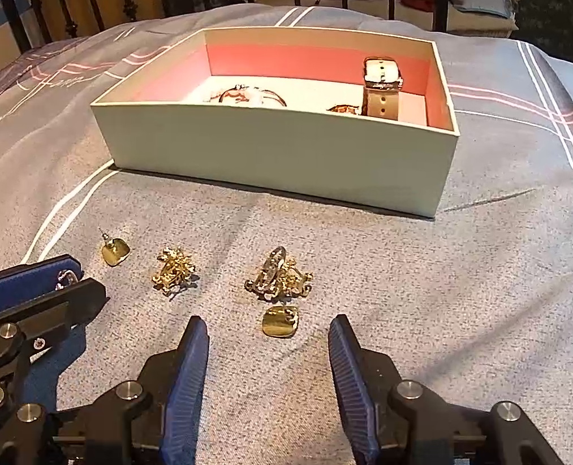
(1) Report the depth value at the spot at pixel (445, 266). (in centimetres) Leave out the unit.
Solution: 13.7
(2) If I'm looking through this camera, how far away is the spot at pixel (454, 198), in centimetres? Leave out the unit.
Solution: 16.8
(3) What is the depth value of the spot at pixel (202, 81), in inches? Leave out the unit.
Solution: 11.4
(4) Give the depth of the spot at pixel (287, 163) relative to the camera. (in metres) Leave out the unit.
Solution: 0.166
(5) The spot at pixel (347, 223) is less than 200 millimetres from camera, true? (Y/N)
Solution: Y.
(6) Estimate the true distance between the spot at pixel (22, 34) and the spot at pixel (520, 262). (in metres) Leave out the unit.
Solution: 1.360
